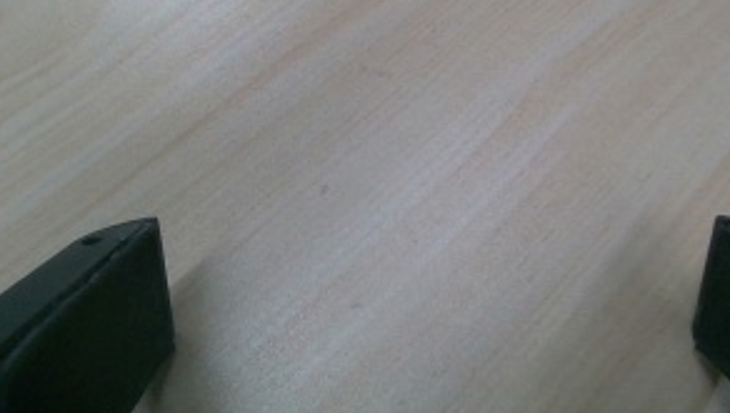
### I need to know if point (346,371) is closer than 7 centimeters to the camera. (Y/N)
N

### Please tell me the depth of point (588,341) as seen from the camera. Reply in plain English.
Approximately 9.7 centimeters.

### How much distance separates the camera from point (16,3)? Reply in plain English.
Point (16,3) sits about 13.5 centimeters away.

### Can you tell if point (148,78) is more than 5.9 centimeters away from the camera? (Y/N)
Y

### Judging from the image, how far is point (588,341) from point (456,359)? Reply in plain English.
It's about 2.4 centimeters.

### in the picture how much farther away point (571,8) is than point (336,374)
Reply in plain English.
That's about 3.7 centimeters.

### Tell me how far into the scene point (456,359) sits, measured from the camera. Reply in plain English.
It's about 9.6 centimeters away.

